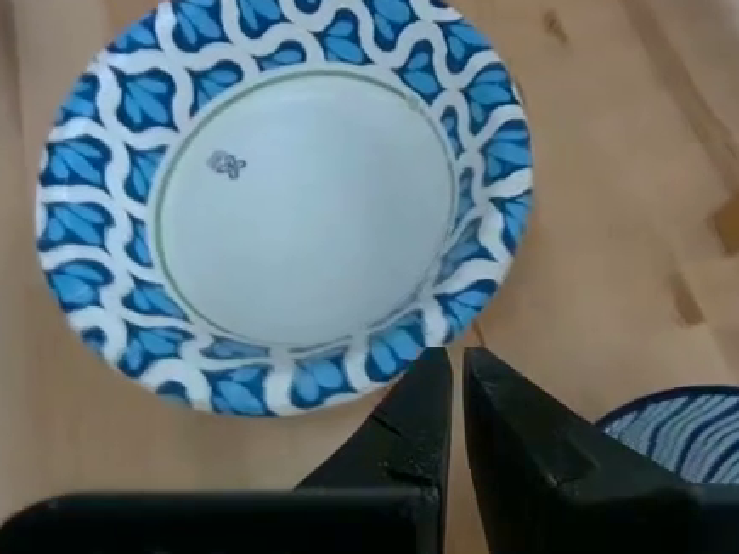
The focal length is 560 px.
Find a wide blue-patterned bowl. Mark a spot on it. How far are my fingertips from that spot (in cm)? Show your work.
Where the fingertips would meet: at (467, 378), depth ≈ 10.9 cm
Wide blue-patterned bowl: at (286, 175), depth ≈ 24.4 cm
Forward = object depth − fingertip depth = 24.4 − 10.9 = 13.5 cm
Right of the fingertips ≈ -6.6 cm
Down from the fingertips ≈ -6.6 cm
Total distance = √(forward² + right² + down²) = √(13.5² + (-6.6)² + (-6.6)²) = 16.4 cm
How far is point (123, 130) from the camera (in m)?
0.226
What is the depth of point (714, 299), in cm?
21.8
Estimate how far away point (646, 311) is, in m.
0.218
